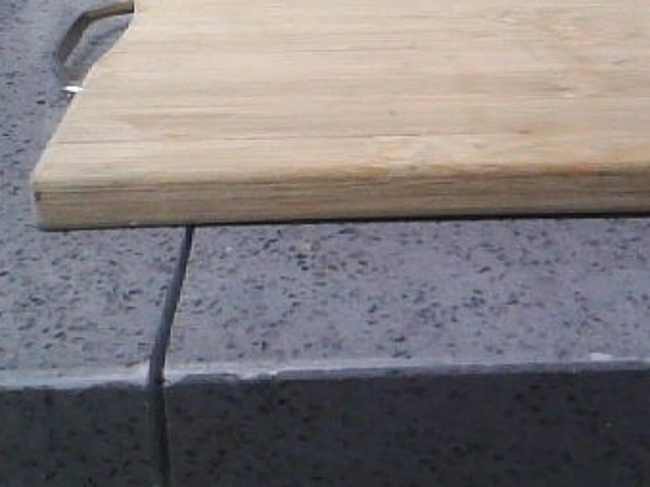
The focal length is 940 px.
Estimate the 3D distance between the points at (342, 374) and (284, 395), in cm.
1.4
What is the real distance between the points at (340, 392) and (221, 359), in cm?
2.7
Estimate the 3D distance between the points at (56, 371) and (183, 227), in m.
0.059
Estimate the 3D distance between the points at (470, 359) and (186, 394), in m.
0.063
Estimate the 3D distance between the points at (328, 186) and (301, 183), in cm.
0.7
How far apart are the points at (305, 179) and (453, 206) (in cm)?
4.1
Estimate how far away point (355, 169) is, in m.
0.255
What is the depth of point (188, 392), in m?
0.206
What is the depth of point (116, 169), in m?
0.250
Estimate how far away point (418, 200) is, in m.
0.258
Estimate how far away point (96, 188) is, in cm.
25.0
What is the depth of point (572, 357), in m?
0.210
